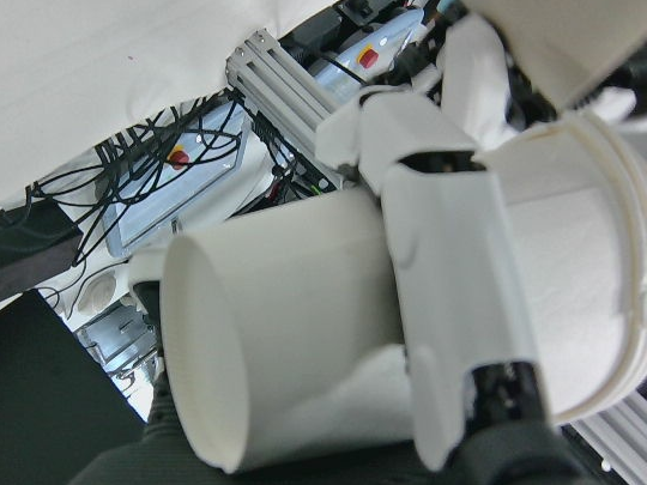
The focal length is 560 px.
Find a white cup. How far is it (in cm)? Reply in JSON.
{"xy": [276, 328], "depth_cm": 8.7}
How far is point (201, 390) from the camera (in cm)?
10.3
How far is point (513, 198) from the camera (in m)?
0.09
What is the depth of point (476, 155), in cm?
9.2
